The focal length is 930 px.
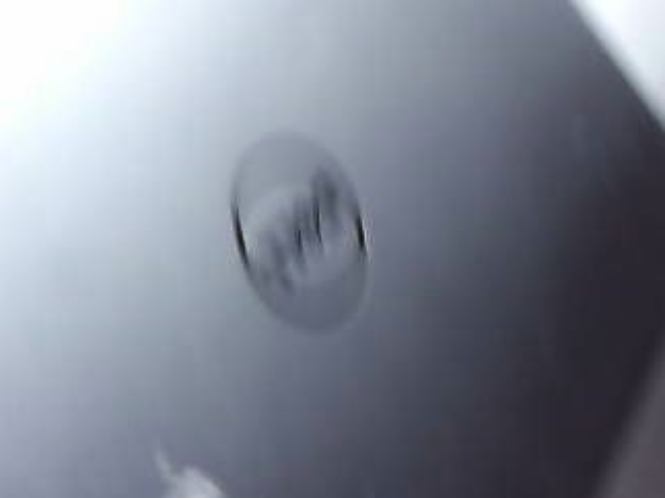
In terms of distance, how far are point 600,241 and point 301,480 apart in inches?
5.60

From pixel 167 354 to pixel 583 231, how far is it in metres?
0.156

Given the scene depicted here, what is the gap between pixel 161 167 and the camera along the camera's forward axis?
0.725 ft

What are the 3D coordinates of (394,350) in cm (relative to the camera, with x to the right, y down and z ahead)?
(1.6, 2.6, 24.8)

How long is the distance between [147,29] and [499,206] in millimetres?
120

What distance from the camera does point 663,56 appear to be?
15.31 inches

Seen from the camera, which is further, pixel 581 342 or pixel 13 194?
pixel 581 342

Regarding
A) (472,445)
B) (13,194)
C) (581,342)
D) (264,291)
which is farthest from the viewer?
(581,342)

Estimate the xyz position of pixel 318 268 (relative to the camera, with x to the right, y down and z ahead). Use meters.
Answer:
(-0.004, 0.005, 0.240)

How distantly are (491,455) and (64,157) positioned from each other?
0.449ft

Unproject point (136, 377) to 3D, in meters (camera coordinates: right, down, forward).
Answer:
(-0.042, 0.028, 0.205)

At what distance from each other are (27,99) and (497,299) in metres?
0.143

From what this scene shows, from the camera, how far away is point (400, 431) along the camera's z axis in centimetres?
24.2

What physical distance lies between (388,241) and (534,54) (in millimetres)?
105

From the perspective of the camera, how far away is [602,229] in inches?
12.35

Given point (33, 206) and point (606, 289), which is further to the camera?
point (606, 289)

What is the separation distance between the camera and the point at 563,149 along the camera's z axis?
0.313m

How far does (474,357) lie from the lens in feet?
0.865

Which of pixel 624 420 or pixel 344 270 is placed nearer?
pixel 344 270

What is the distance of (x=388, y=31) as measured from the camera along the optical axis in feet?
0.911

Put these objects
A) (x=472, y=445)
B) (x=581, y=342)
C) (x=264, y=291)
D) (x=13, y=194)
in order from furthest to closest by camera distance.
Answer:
1. (x=581, y=342)
2. (x=472, y=445)
3. (x=264, y=291)
4. (x=13, y=194)

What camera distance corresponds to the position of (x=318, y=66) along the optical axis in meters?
0.258

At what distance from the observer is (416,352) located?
252 mm
